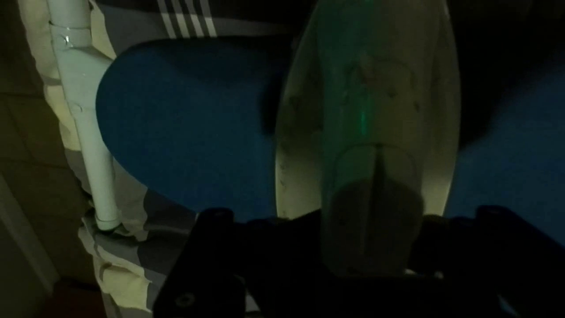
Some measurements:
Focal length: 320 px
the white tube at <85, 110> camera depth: 0.287 m.
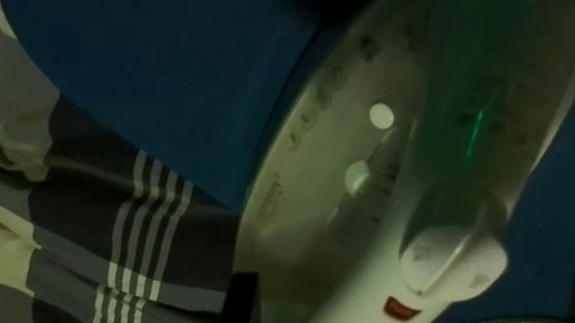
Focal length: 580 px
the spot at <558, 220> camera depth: 0.298 m.
